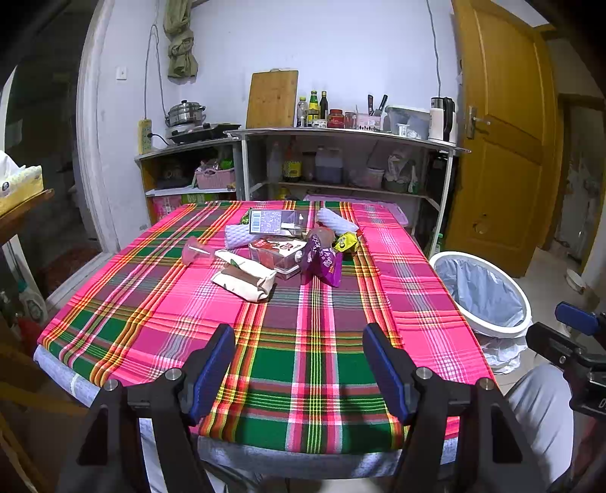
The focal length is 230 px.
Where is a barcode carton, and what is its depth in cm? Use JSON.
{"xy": [271, 222], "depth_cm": 32.9}
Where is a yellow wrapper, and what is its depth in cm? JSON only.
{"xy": [347, 243], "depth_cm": 34.8}
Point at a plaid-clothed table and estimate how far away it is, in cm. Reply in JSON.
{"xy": [303, 326], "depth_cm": 23.8}
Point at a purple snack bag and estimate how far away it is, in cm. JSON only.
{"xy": [322, 262], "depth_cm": 29.1}
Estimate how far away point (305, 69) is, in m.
1.095
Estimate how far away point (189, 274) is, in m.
0.318
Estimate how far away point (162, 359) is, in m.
0.188
